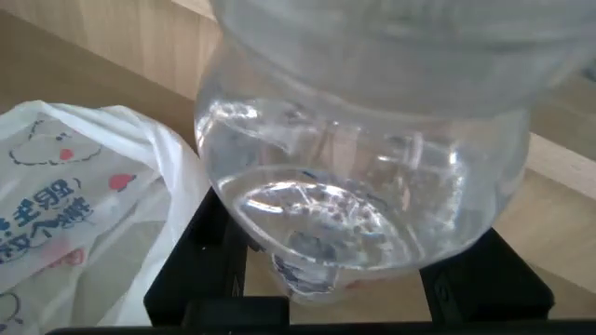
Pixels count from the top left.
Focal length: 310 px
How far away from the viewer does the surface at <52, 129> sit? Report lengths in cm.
Roughly 29.1 cm.

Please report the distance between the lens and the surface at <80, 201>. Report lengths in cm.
Roughly 34.3 cm.

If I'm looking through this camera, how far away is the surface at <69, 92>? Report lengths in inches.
Roughly 17.0 in.

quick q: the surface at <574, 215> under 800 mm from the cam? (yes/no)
Yes.

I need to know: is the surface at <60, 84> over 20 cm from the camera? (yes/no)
Yes.

